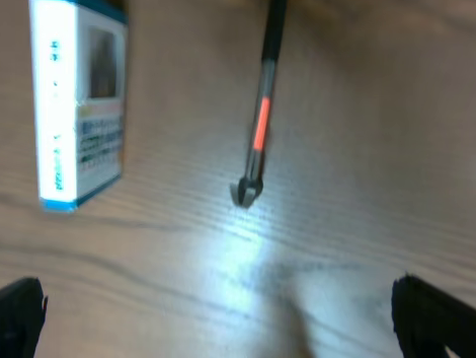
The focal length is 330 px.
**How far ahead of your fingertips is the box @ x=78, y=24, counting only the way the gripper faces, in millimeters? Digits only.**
133

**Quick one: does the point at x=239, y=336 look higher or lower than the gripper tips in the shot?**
lower

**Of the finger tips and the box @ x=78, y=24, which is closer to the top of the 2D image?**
the box @ x=78, y=24

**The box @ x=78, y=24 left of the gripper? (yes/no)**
yes

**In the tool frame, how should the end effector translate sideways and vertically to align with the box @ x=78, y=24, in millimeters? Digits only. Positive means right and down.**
(-84, -68)

